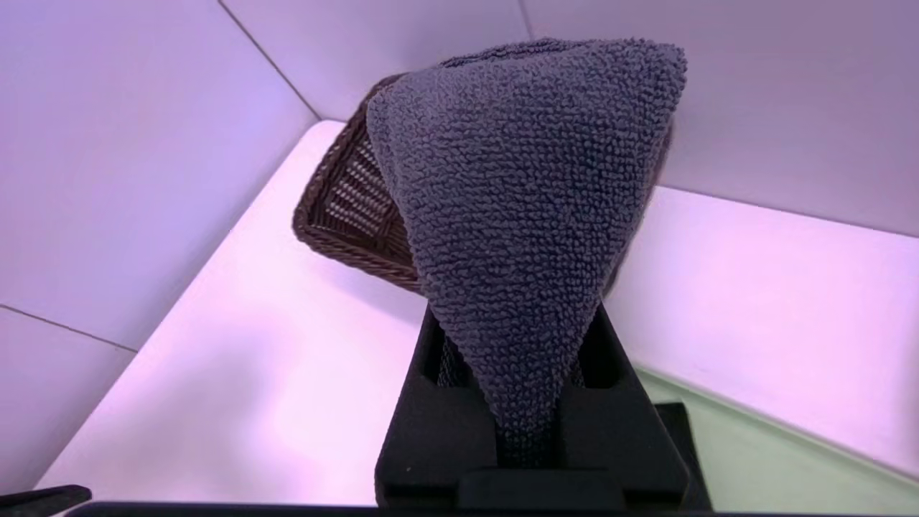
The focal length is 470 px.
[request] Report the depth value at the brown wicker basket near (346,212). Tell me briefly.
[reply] Depth: 46.4 cm.
